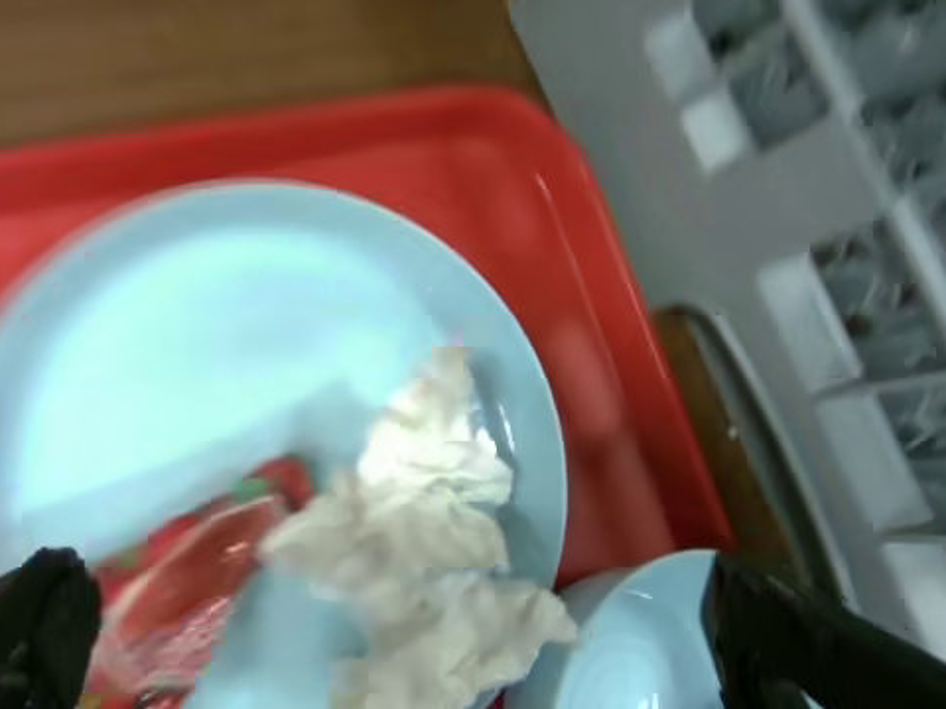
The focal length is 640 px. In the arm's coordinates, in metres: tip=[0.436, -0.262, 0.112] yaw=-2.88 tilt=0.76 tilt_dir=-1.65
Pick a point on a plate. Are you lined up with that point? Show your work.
Plate: pixel (205, 355)
Spot straight below the gripper: (296, 550)
Offset right in the picture ≈ -0.029 m
Offset up in the picture ≈ 0.061 m
Picture right, in the arm's axes = (cos(yaw), sin(yaw)) = (cos(-2.88), sin(-2.88)) = (-0.966, -0.259)
Picture up, in the arm's axes = (-sin(yaw), cos(yaw)) = (0.259, -0.966)
Move = offset right * picture right + offset up * picture up = -0.029 * (-0.966, -0.259) + 0.061 * (0.259, -0.966) = (0.044, -0.051) m
Target = tip + move = (0.436, -0.262) + (0.044, -0.051) = (0.480, -0.313) m
Length of the move = sqrt(0.044^2 + (-0.051)^2) = 0.067 m
Lined up (within 0.02 m)? 0.067 >= 0.02, so no
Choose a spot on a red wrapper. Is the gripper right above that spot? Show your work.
Red wrapper: pixel (196, 572)
Spot straight below the gripper: (296, 550)
Offset right in the picture ≈ -0.027 m
Offset up in the picture ≈ -0.005 m
Picture right, in the arm's axes = (cos(yaw), sin(yaw)) = (cos(-2.88), sin(-2.88)) = (-0.966, -0.259)
Picture up, in the arm's axes = (-sin(yaw), cos(yaw)) = (0.259, -0.966)
Move = offset right * picture right + offset up * picture up = -0.027 * (-0.966, -0.259) + (-0.005) * (0.259, -0.966) = (0.025, 0.012) m
Target = tip + move = (0.436, -0.262) + (0.025, 0.012) = (0.461, -0.250) m
Length of the move = sqrt(0.025^2 + 0.012^2) = 0.028 m
Lined up (within 0.02 m)? 0.028 >= 0.02, so no
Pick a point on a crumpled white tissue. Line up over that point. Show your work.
Crumpled white tissue: pixel (430, 532)
Spot straight below the gripper: (296, 550)
Offset right in the picture ≈ 0.041 m
Offset up in the picture ≈ 0.006 m
Picture right, in the arm's axes = (cos(yaw), sin(yaw)) = (cos(-2.88), sin(-2.88)) = (-0.966, -0.259)
Picture up, in the arm's axes = (-sin(yaw), cos(yaw)) = (0.259, -0.966)
Move = offset right * picture right + offset up * picture up = 0.041 * (-0.966, -0.259) + 0.006 * (0.259, -0.966) = (-0.038, -0.016) m
Target = tip + move = (0.436, -0.262) + (-0.038, -0.016) = (0.398, -0.278) m
Length of the move = sqrt((-0.038)^2 + (-0.016)^2) = 0.041 m
Lined up before the move (within 0.02 m)? 0.041 >= 0.02, so no
